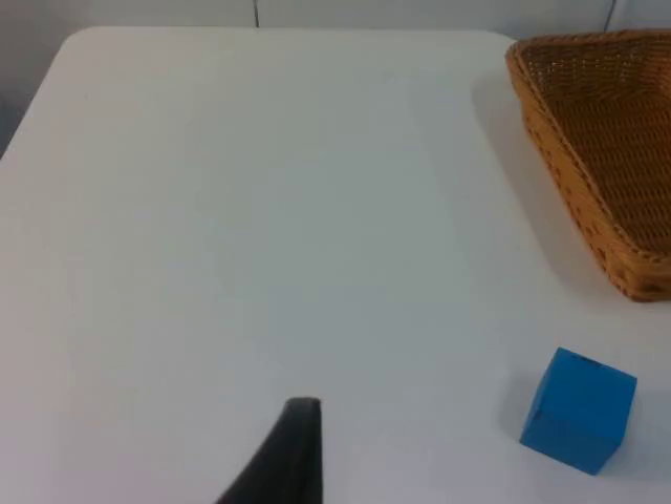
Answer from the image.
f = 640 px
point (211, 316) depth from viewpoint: 47.4 cm
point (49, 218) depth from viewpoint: 53.6 cm
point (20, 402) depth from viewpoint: 42.7 cm
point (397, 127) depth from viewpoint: 62.2 cm
